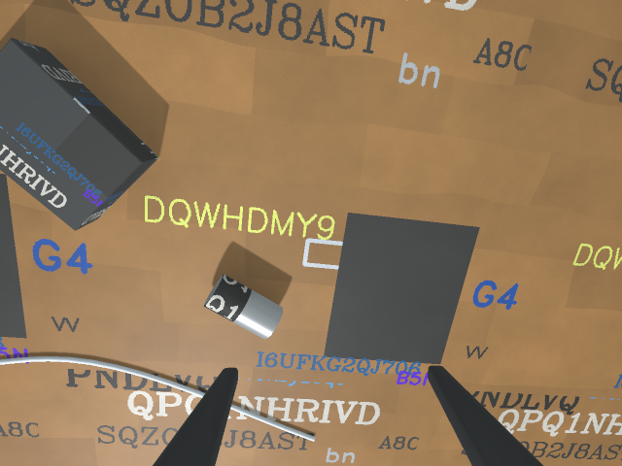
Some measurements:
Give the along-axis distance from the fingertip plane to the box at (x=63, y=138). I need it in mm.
roughly 99 millimeters
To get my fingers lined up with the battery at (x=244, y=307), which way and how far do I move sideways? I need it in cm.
5.1 centimeters left
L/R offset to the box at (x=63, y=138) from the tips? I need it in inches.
5.6 inches left
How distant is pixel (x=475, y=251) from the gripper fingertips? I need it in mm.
roughly 191 millimeters
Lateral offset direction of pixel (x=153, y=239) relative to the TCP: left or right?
left
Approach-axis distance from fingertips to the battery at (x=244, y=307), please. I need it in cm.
roughly 11.4 centimeters
